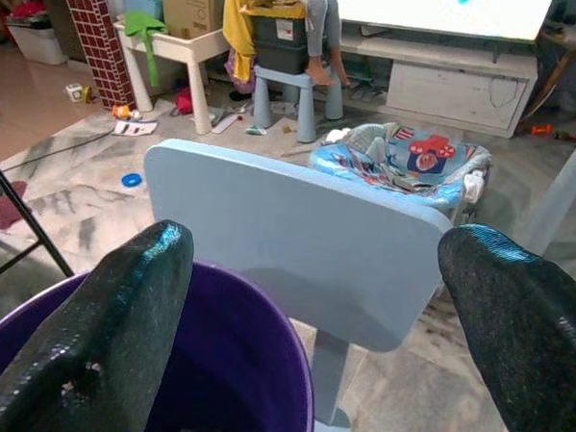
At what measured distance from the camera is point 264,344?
0.36 metres

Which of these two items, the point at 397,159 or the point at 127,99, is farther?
the point at 127,99

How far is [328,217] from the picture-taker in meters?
0.40

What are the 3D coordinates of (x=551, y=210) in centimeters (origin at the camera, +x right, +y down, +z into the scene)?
(70.8, -1.5, 104.5)

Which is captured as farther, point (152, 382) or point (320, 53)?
point (320, 53)

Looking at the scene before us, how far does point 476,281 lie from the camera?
0.08 meters

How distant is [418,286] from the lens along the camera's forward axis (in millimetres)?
384

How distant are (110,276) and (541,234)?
1.26 meters

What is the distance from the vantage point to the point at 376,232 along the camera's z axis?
38.2cm

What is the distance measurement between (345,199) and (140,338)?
1.071 ft

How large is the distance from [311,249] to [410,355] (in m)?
0.65

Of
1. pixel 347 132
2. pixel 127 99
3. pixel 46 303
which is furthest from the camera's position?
pixel 127 99

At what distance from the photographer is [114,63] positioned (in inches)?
68.28

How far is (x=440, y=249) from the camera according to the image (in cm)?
10.5

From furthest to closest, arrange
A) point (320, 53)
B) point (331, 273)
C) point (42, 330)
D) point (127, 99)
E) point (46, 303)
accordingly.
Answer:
point (127, 99) → point (320, 53) → point (331, 273) → point (46, 303) → point (42, 330)

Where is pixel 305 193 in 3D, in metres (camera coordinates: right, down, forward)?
(0.017, -0.023, 0.398)

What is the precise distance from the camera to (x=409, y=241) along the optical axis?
37.1 cm

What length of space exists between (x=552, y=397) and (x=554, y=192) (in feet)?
3.85

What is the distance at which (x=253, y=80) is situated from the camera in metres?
1.65

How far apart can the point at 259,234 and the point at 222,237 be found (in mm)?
54

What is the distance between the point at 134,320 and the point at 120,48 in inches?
77.67

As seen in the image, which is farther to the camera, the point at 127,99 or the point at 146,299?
the point at 127,99

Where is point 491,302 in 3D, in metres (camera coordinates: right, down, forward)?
(0.041, 0.017, 0.078)
